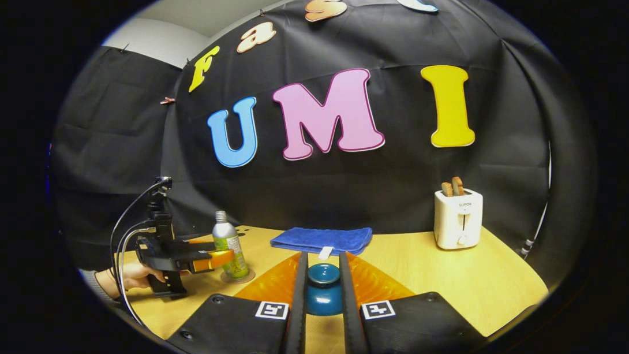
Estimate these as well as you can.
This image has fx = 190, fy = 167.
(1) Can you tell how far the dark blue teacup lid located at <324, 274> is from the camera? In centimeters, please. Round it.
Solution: 11 cm
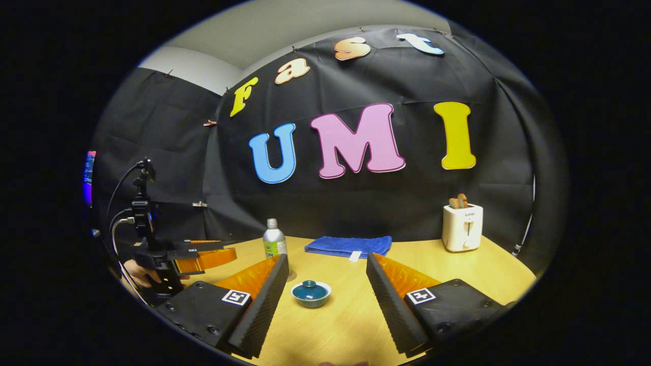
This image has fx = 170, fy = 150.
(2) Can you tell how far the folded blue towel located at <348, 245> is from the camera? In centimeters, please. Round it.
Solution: 64 cm
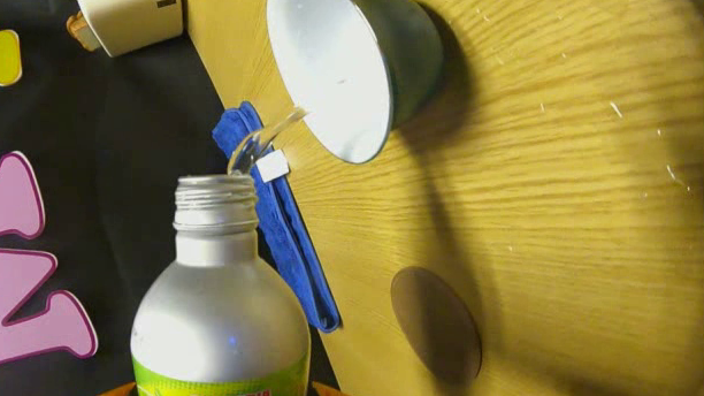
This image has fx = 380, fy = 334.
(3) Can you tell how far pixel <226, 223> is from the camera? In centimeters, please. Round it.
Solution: 10 cm
